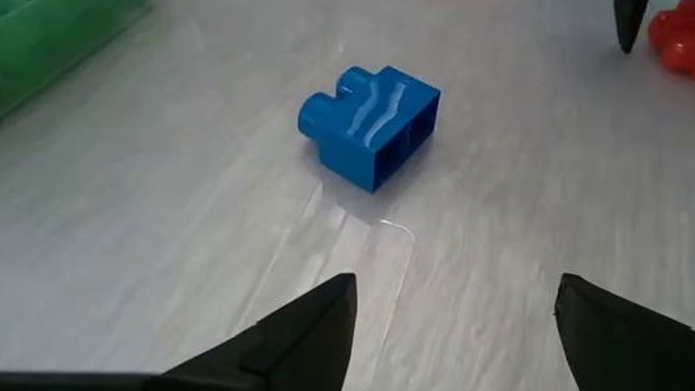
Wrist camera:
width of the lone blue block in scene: 0.068 metres.
